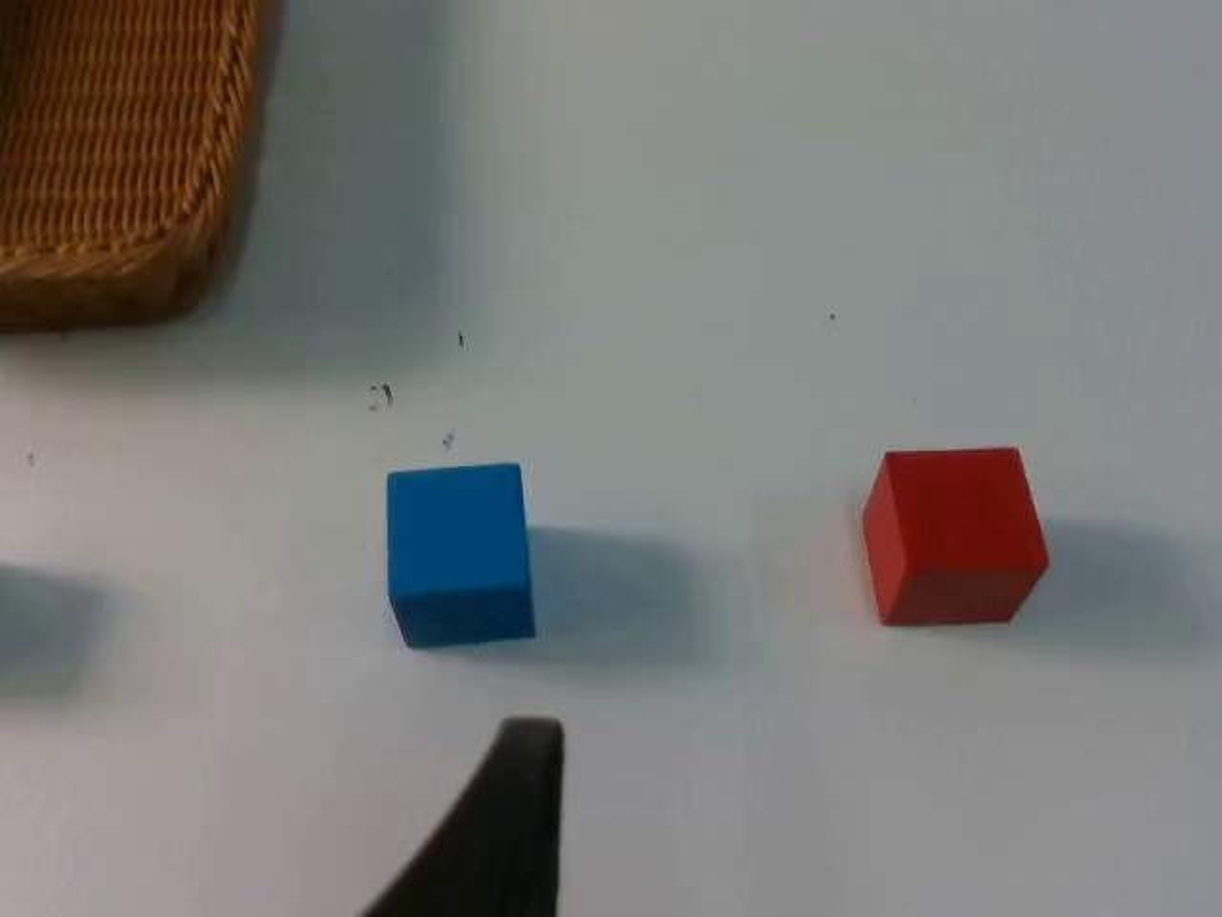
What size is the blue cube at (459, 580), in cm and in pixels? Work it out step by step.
Real size ≈ 6.8 cm
Endpoints: (451, 466), (464, 644)
Size in the image = √((464 − 451)² + (644 − 466)²) = 178 px
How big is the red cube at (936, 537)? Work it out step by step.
Real size ≈ 6.9 cm
Endpoints: (864, 540), (1041, 534)
Size in the image = √((1041 − 864)² + (540 − 534)²) = 177 px
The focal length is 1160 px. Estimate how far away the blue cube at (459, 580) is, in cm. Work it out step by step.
Depth = focal length × real size / size in the image = 1160 × 6.8 / 178 = 44.3 cm
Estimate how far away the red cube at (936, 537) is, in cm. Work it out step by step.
Depth = focal length × real size / size in the image = 1160 × 6.9 / 177 = 45.2 cm
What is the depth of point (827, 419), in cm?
50.0
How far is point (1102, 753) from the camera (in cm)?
42.3
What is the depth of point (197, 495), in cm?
48.2
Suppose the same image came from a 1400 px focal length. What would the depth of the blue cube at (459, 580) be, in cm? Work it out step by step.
Depth = focal length × real size / size in the image = 1400 × 6.8 / 178 = 53.5 cm
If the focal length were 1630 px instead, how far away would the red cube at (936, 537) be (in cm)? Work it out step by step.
Depth = focal length × real size / size in the image = 1630 × 6.9 / 177 = 63.5 cm
